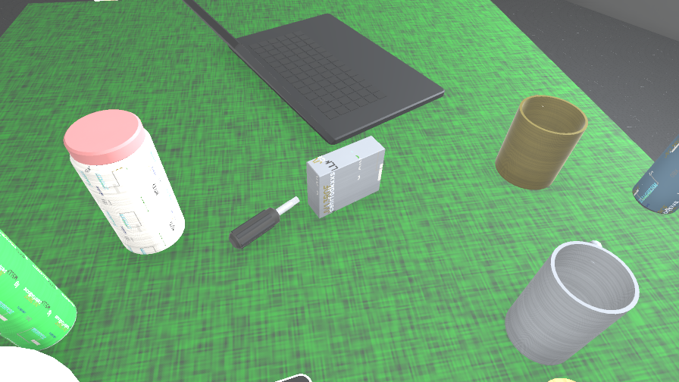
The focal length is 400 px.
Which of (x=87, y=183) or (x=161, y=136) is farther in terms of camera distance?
(x=161, y=136)

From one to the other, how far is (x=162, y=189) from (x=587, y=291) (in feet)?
1.359

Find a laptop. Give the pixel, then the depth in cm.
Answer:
[330,73], 67.5 cm

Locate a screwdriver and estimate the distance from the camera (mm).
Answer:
(258, 225), 445 mm

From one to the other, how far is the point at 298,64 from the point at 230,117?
16.6 centimetres

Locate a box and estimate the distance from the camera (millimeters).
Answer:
[344, 176], 451 millimeters

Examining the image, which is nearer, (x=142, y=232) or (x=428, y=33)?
(x=142, y=232)

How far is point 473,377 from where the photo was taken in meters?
0.362

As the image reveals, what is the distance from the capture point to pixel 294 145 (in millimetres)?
569

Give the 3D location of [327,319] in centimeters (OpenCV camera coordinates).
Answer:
(-1.2, 12.8, 39.5)

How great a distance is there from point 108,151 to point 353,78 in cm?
43.0

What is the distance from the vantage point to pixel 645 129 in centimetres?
188.2

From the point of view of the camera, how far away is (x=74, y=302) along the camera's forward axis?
0.397 metres

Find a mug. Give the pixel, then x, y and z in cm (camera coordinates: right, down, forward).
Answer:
[537,146], at (23.8, -5.3, 47.7)

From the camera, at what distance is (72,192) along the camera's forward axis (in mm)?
494

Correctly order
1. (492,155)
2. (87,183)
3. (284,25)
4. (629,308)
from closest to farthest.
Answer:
(629,308) → (87,183) → (492,155) → (284,25)

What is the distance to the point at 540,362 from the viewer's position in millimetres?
371

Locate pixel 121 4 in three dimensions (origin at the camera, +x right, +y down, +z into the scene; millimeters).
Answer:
(-471, -402, 857)

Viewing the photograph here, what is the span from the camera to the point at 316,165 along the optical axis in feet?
1.435

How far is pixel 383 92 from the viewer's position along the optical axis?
646 mm

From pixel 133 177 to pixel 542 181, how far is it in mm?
474
